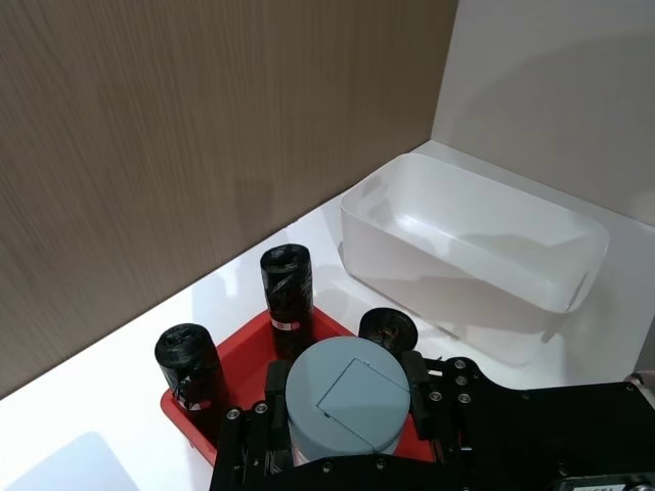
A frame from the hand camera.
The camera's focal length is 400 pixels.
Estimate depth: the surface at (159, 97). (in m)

0.411 m

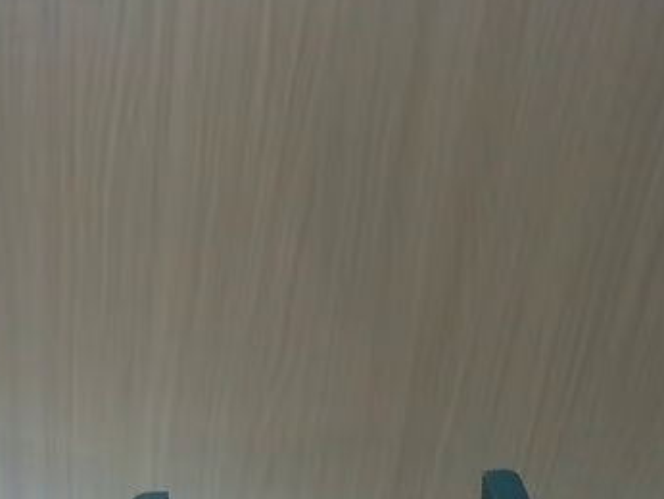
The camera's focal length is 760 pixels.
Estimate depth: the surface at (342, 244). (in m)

0.424 m

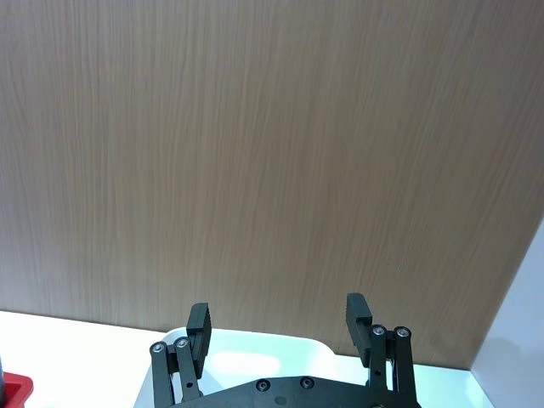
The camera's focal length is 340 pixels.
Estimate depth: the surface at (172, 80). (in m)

0.382 m

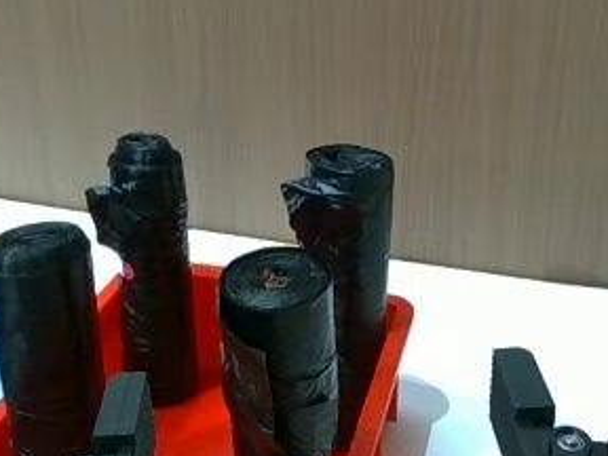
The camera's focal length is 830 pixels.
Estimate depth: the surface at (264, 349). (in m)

0.307 m

